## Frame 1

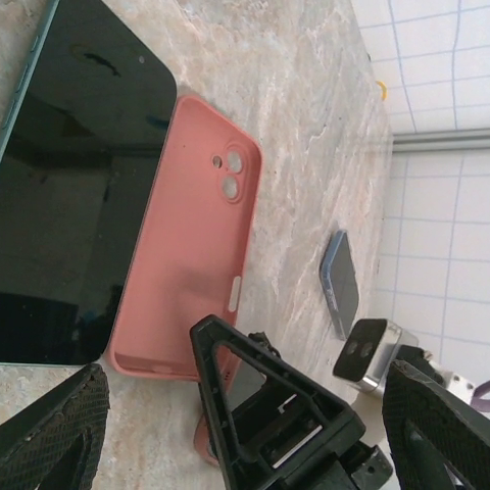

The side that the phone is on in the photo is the left.
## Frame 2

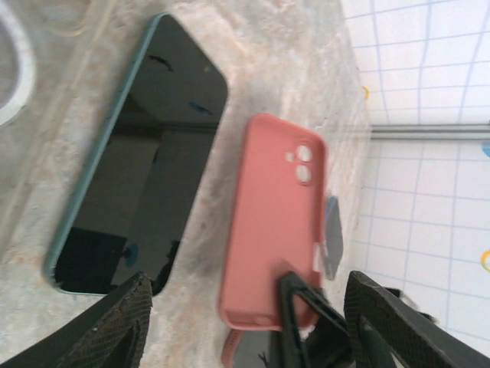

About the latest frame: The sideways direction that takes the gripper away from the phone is right.
